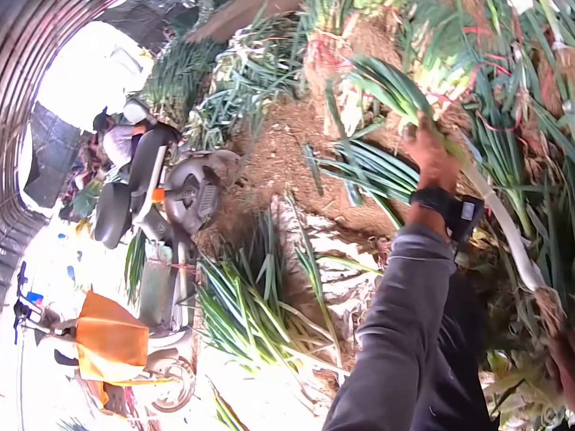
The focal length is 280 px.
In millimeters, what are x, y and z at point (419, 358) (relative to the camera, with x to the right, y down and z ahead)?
(139, 154, 253)

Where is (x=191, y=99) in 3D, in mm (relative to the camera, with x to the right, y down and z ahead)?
(-925, -1084, 2392)

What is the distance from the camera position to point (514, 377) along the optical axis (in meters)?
0.384

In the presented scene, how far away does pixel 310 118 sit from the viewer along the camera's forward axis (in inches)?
53.55

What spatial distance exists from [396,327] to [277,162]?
3.850 ft

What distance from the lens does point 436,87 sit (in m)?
0.805

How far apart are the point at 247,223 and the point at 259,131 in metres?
0.546

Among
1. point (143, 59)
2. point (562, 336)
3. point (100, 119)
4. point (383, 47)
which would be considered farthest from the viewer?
point (143, 59)

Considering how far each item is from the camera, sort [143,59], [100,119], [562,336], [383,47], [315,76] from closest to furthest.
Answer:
[562,336]
[383,47]
[315,76]
[100,119]
[143,59]

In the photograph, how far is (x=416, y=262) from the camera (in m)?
0.318

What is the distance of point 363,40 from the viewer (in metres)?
0.854

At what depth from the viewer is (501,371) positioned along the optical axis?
42.2 cm

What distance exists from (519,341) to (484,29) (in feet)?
3.030

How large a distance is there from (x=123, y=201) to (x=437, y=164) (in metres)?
1.080

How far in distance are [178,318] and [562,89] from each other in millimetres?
1673

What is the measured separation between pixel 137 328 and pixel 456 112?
1.422 m

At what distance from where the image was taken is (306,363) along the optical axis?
2.586 ft

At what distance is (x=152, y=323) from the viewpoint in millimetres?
1066

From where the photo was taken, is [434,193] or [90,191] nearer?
[434,193]

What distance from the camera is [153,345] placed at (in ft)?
3.348

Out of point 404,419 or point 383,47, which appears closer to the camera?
point 404,419

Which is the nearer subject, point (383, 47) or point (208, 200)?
point (383, 47)

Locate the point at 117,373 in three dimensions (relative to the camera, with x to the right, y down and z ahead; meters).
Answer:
(-0.668, 0.544, 0.789)
